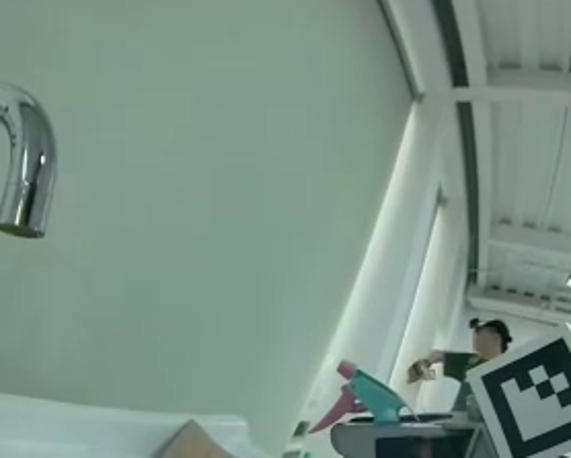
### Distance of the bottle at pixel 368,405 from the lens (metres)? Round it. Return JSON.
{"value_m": 0.22}

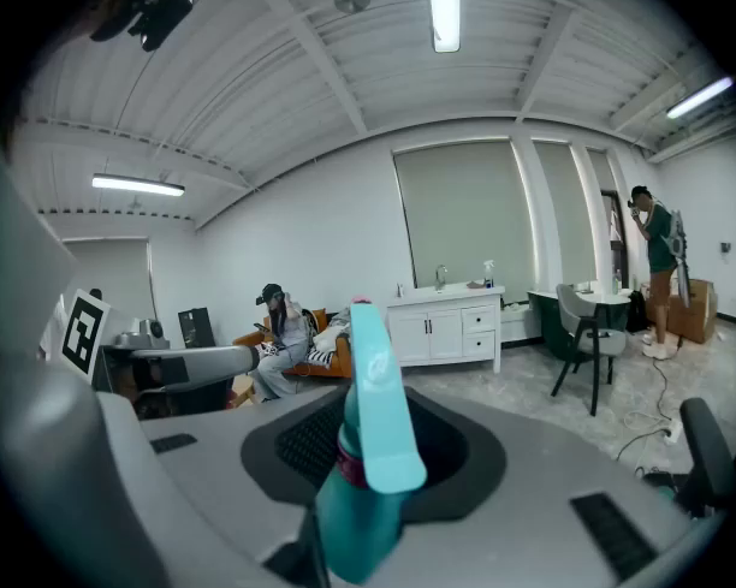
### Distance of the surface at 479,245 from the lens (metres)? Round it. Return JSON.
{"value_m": 1.89}

